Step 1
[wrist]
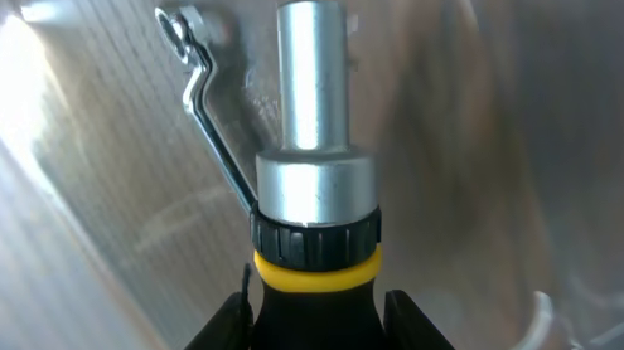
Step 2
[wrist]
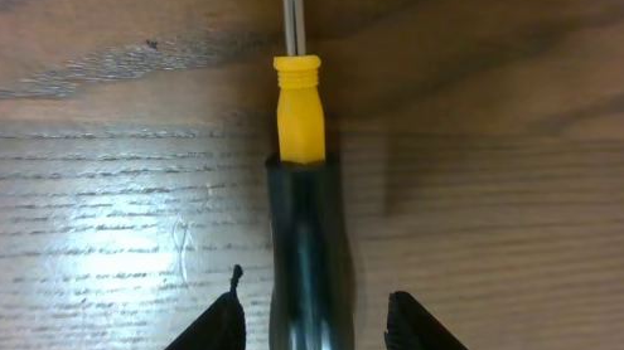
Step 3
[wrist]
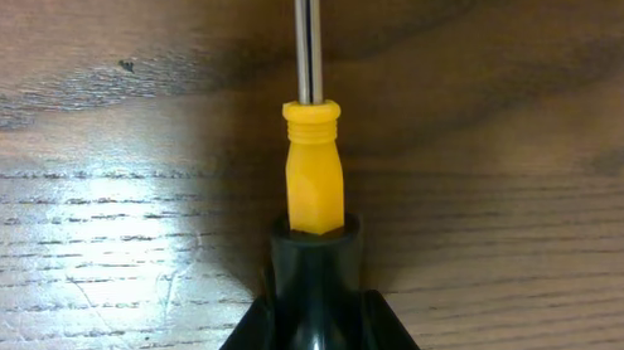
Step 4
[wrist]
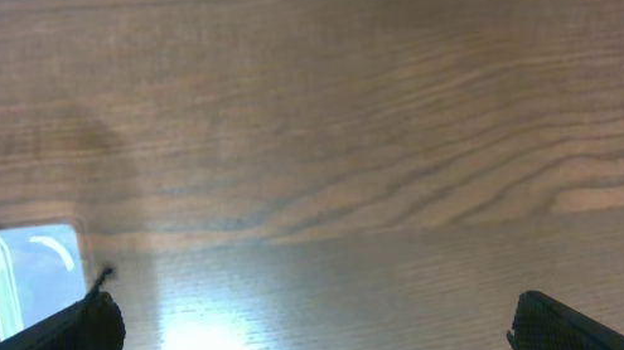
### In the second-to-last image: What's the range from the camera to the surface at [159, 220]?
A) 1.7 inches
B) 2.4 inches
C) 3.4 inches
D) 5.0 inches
C

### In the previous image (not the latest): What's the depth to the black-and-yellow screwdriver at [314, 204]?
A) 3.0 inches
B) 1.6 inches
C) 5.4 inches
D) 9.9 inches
A

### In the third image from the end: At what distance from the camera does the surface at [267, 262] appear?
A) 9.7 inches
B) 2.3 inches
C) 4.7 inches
C

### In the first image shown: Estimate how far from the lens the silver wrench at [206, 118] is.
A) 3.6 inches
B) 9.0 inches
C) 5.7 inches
C

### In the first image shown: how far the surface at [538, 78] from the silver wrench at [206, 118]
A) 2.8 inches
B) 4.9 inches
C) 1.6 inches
B

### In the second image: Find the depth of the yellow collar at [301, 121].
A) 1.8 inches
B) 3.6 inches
B

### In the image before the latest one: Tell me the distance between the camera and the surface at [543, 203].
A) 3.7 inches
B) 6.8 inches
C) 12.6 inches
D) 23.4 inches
A

